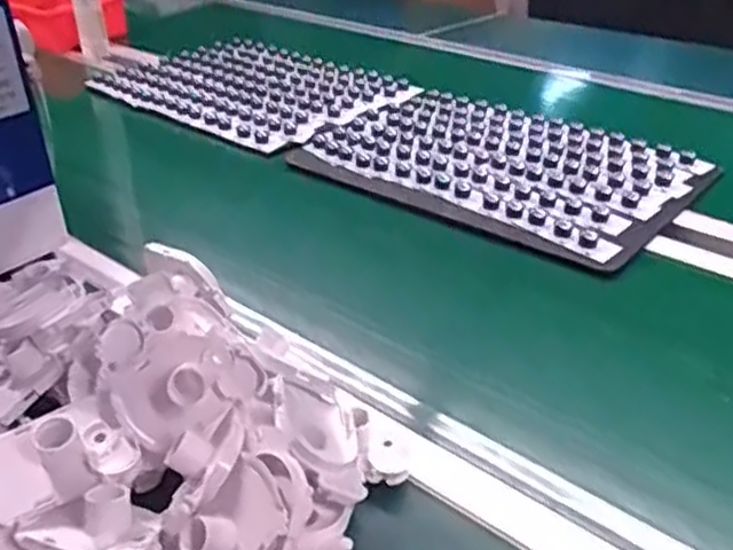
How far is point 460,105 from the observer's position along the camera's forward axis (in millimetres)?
1171

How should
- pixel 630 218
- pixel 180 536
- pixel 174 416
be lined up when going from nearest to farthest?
pixel 180 536 → pixel 174 416 → pixel 630 218

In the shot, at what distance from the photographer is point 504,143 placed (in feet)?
3.448

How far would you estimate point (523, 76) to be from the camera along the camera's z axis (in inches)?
88.00

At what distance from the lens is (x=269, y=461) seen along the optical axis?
1.641ft

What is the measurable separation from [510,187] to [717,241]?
0.789ft

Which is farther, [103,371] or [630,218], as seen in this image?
[630,218]

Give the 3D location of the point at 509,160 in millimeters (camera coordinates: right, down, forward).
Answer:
(186, -149, 1008)

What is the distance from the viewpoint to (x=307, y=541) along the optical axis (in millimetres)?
482

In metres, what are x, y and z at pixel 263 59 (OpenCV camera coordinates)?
(-0.180, -0.379, 1.348)

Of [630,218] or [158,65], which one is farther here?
[158,65]

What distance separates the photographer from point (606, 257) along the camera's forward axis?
819mm

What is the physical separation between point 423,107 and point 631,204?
383 millimetres

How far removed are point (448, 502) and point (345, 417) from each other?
0.096m

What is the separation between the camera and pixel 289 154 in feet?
3.457

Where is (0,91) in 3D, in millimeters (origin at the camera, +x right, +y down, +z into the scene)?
(-331, -166, 691)

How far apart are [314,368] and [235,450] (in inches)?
5.49

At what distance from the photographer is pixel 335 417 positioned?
0.566 m

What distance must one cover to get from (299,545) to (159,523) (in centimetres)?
9.3

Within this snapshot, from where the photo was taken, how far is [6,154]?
756 millimetres

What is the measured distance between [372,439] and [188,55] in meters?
0.966

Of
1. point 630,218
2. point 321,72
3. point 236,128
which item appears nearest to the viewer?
point 630,218

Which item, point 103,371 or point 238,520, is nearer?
point 238,520
